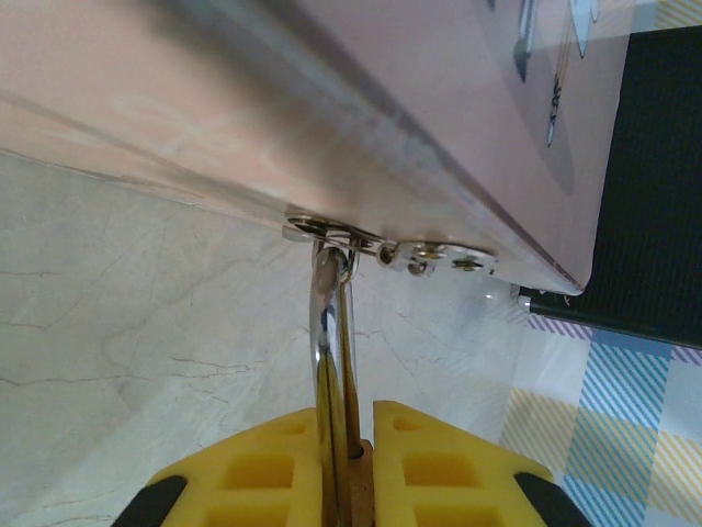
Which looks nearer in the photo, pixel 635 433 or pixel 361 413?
pixel 361 413

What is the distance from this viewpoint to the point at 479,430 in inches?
17.42

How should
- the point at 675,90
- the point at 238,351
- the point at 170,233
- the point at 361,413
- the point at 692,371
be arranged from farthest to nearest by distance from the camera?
the point at 692,371, the point at 675,90, the point at 361,413, the point at 238,351, the point at 170,233

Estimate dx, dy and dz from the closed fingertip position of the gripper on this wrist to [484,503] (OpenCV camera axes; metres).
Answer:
(0.018, -0.003, -0.035)

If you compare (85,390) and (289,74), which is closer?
(289,74)

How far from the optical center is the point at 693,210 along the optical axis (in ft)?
1.232

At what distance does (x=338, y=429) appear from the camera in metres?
0.068

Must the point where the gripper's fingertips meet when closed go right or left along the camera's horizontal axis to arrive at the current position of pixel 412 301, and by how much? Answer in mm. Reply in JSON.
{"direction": "right", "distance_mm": 38}

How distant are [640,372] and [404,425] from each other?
0.598 meters

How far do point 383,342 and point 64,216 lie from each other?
16.3 cm

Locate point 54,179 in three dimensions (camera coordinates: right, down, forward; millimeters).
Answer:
(-60, -17, 87)

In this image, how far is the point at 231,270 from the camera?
0.430 feet

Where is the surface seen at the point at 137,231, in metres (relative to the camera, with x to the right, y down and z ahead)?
(-0.050, -0.008, 0.104)

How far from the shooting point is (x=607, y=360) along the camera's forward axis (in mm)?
563

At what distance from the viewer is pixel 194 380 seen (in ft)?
0.413

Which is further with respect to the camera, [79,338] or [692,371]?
[692,371]

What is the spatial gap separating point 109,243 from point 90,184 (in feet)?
0.045

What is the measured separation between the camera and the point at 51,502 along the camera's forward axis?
97 mm

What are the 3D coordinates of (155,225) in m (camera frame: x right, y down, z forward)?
(-0.048, -0.010, 0.108)

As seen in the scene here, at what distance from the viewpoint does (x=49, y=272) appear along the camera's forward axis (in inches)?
3.52

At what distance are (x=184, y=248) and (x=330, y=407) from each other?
6.8 cm

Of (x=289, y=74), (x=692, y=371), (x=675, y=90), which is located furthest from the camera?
(x=692, y=371)

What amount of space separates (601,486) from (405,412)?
1.938 feet

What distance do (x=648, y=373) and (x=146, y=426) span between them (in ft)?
2.017

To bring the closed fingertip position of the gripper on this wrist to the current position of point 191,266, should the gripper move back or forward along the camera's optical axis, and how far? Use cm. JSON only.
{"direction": "forward", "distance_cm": 2.6}

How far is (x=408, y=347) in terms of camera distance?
252mm

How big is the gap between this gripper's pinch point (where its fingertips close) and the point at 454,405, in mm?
284
